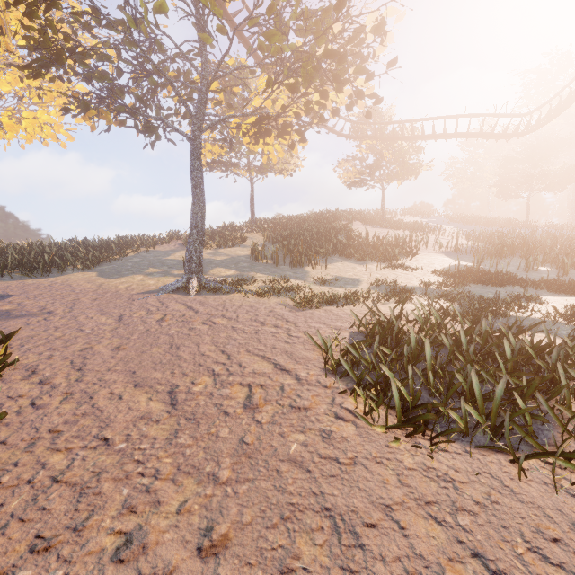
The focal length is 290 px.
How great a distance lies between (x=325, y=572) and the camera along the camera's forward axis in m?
2.34

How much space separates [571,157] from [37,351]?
67427 mm

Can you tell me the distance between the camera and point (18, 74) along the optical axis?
15445 millimetres

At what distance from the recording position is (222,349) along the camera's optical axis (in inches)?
254

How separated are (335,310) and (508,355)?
5.05 meters

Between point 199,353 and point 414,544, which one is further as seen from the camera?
point 199,353

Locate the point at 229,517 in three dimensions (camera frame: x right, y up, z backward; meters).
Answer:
(-0.55, -2.17, -2.72)

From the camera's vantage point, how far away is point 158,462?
3.31 metres

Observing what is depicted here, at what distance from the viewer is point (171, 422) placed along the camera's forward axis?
13.1ft

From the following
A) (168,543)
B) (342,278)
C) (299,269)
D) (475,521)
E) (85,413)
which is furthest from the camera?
(299,269)

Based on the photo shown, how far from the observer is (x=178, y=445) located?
359 centimetres

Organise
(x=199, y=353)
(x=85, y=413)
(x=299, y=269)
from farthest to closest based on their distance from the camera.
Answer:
(x=299, y=269), (x=199, y=353), (x=85, y=413)

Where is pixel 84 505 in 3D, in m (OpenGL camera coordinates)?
(-1.95, -2.10, -2.77)

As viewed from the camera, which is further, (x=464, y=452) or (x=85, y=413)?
(x=85, y=413)

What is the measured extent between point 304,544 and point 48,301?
11.4m

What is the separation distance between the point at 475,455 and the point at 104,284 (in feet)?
45.4

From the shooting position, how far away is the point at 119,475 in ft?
10.2

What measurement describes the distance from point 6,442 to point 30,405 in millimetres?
857

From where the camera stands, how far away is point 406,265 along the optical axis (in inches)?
690

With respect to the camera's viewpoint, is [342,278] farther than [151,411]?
Yes

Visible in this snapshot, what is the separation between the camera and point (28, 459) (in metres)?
3.29

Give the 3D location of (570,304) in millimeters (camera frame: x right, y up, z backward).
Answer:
(10204, -600, -10383)

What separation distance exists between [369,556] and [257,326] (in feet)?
19.3
